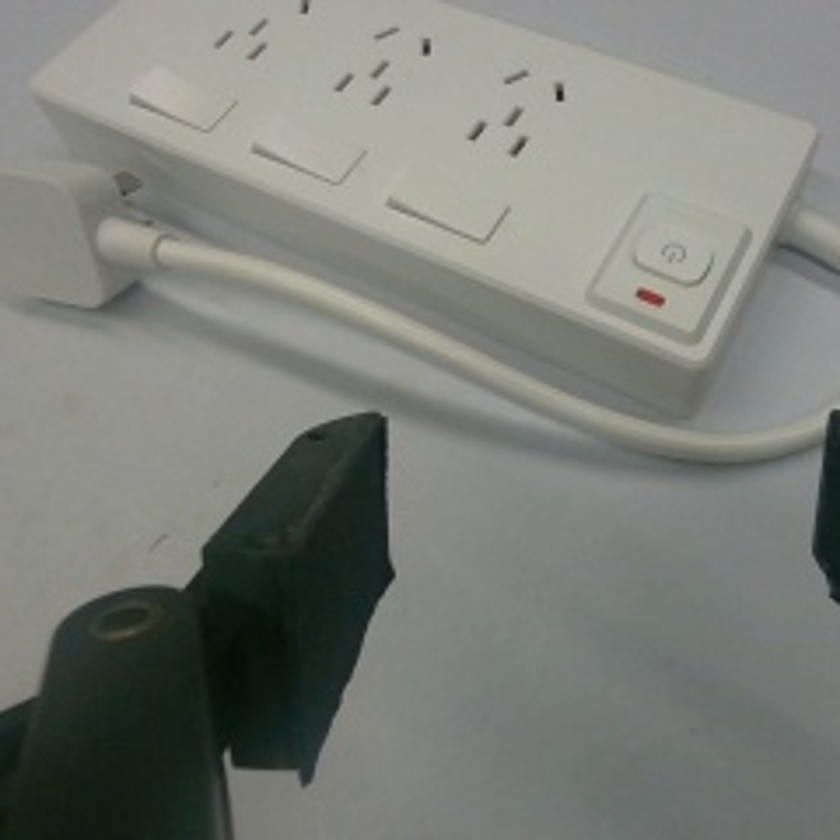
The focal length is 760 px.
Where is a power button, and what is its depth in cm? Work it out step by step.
Location: (673, 250)
Edge pixels: (637, 240), (713, 265)
Size in pixels = sqrt((713 - 637)^2 + (265 - 240)^2) = 80 px
True size ≈ 1.9 cm
Depth = focal length * true size / size in pixels = 760 * 1.9 / 80 = 18.1 cm
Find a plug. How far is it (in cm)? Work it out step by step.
Location: (43, 201)
Edge pixels: (50, 162), (50, 299)
Size in pixels = 299 - 162 = 137 px
True size ≈ 3.7 cm
Depth = focal length * true size / size in pixels = 760 * 3.7 / 137 = 20.5 cm
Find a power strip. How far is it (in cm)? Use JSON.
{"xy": [554, 190], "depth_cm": 19.5}
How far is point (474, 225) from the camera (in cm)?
19.0
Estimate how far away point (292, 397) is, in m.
0.198
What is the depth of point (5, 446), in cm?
19.4
